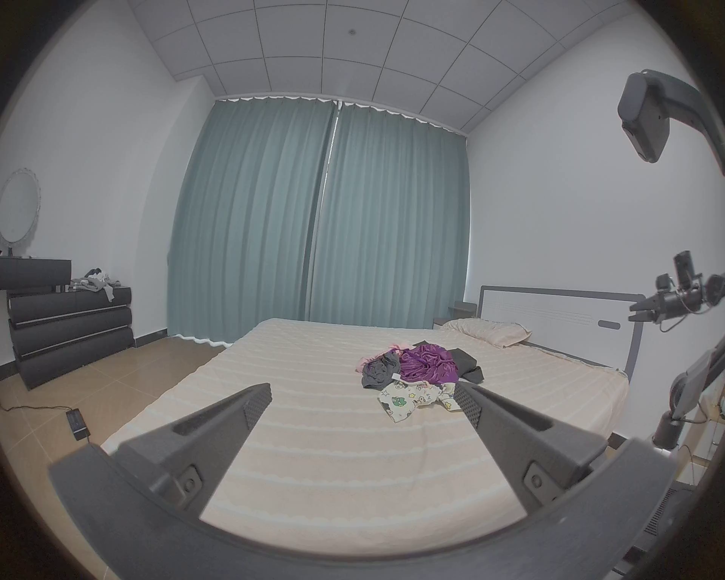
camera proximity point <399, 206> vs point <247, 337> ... point <247, 337>
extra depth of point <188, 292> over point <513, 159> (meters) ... 0.28
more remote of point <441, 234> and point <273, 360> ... point <441, 234>
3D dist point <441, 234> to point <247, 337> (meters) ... 2.07
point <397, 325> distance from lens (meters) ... 2.03
